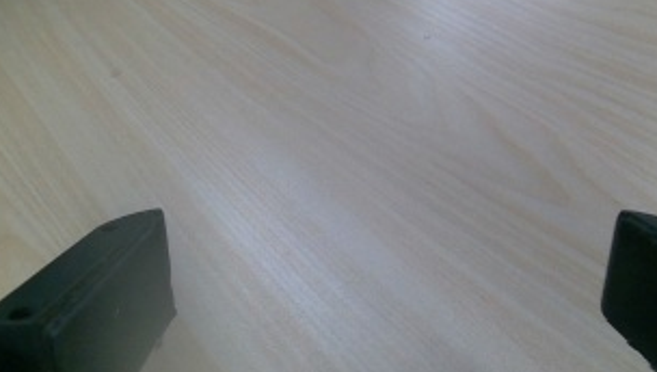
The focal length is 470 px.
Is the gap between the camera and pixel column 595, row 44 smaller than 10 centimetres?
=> No
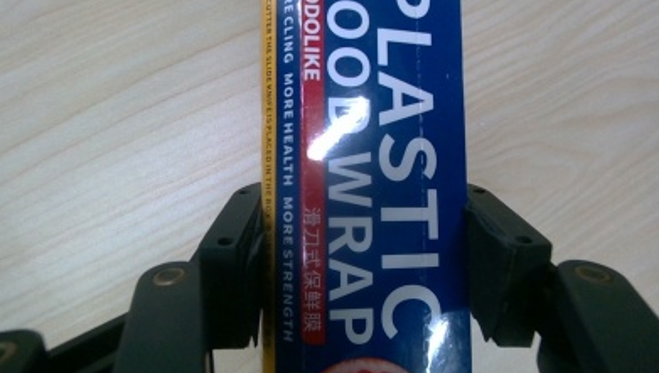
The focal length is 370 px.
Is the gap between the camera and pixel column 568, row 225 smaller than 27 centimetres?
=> Yes
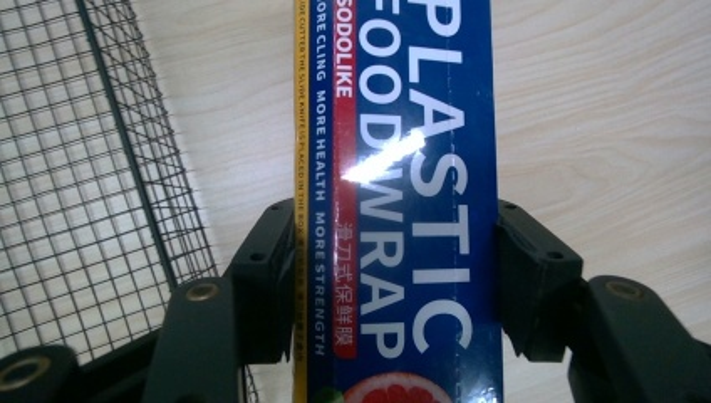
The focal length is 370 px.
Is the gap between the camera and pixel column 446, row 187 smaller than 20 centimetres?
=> Yes
